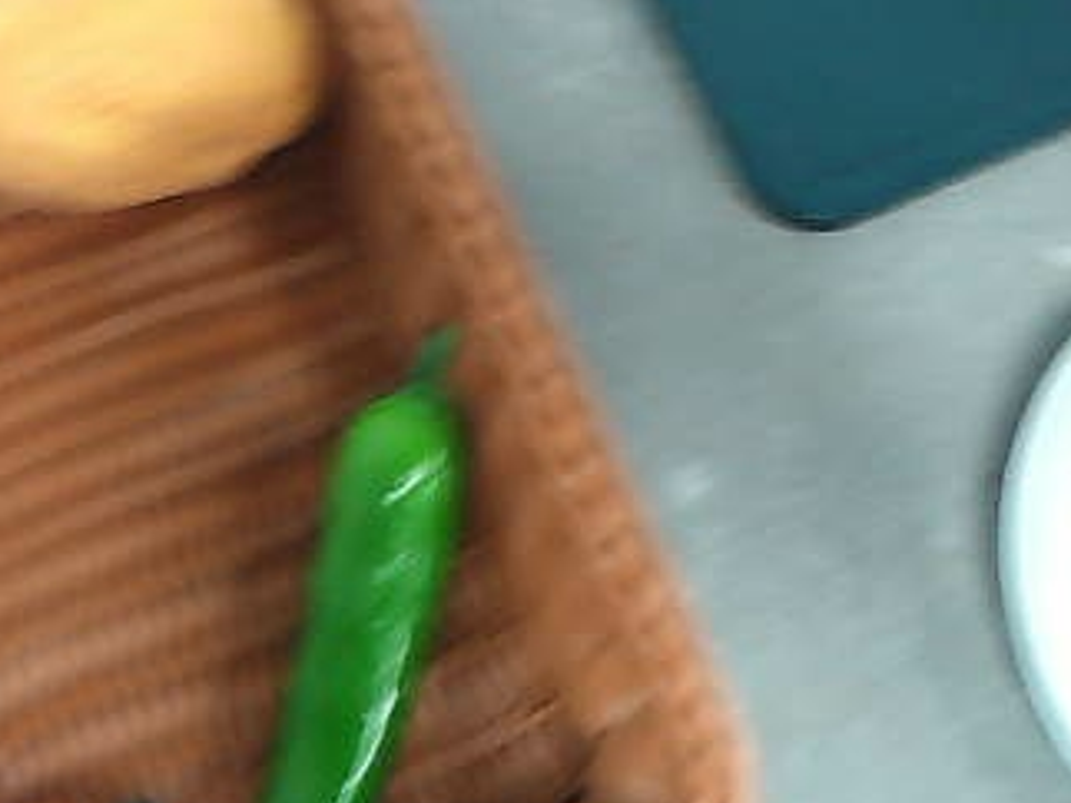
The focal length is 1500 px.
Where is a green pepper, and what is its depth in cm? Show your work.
Pixel: (392, 509)
Edge pixels: (283, 712), (397, 748)
Span in pixels = √((397 - 283)² + (748 - 712)²) = 120 px
Physical span ≈ 2.7 cm
Depth = focal length × physical span / span in pixels = 1500 × 2.7 / 120 = 33.8 cm
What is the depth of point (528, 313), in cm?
34.1
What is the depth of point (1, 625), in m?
0.372
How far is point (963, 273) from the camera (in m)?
0.415
